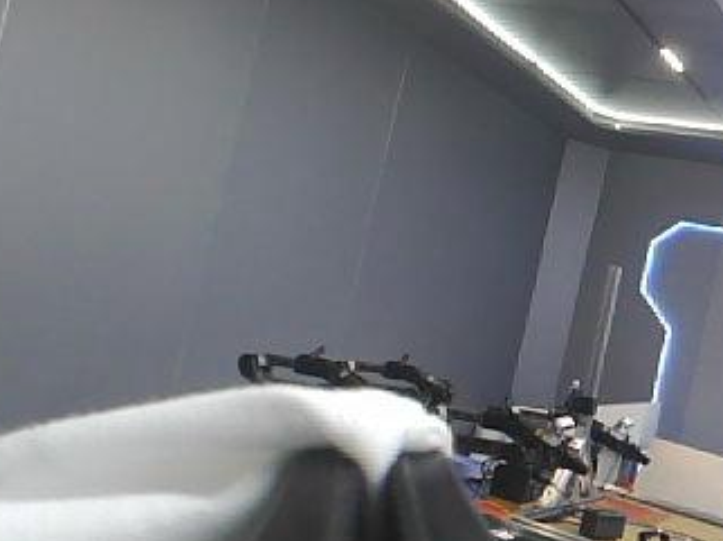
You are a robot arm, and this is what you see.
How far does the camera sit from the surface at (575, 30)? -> 13.8 ft
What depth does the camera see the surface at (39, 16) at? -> 9.5 ft
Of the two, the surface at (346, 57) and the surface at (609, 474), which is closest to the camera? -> The surface at (609, 474)
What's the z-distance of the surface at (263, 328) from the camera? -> 12.7 ft
